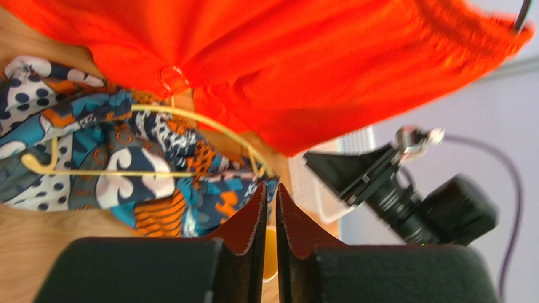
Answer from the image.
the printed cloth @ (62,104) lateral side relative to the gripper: left
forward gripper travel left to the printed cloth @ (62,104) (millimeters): 161
